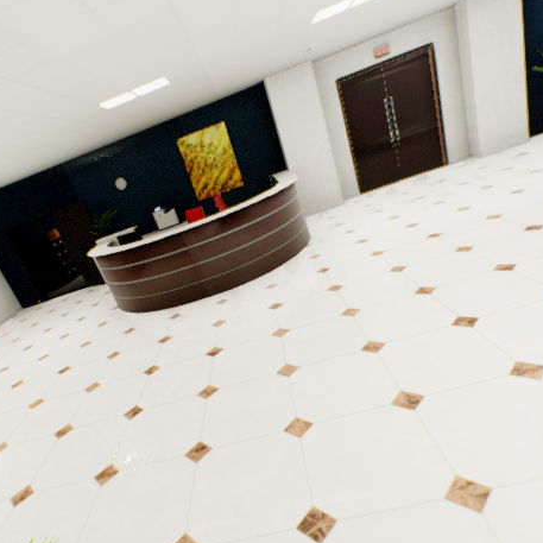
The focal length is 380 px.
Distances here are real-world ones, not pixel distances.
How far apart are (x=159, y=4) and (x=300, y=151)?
19.8ft

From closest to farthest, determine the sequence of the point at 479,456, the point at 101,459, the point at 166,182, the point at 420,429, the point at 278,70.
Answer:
the point at 479,456
the point at 420,429
the point at 101,459
the point at 278,70
the point at 166,182

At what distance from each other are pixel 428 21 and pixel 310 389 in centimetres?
874

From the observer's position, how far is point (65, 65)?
340 centimetres

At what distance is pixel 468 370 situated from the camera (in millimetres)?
2707

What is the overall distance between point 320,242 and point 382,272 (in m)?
2.16

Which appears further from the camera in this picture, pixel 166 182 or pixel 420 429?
pixel 166 182

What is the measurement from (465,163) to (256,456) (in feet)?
28.6

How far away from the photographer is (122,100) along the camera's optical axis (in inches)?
212

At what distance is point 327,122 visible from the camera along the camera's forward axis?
29.9ft

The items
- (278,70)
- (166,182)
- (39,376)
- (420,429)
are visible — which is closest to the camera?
(420,429)

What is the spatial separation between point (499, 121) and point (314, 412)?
28.7 feet

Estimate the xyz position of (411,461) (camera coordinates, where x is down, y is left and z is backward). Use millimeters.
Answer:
(1062, -767, -2109)

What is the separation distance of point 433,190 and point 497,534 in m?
6.92

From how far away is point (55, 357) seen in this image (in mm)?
5411

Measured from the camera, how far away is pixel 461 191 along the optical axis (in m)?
7.04

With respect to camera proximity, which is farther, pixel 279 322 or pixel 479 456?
pixel 279 322

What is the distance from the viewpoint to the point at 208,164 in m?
9.11

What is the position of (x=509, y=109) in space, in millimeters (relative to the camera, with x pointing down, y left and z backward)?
(-3301, -4881, -8941)

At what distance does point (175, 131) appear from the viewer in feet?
29.2

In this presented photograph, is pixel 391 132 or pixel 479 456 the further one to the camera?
pixel 391 132

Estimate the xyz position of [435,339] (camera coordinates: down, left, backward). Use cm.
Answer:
(56, -129, -316)

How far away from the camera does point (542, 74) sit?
9180 mm
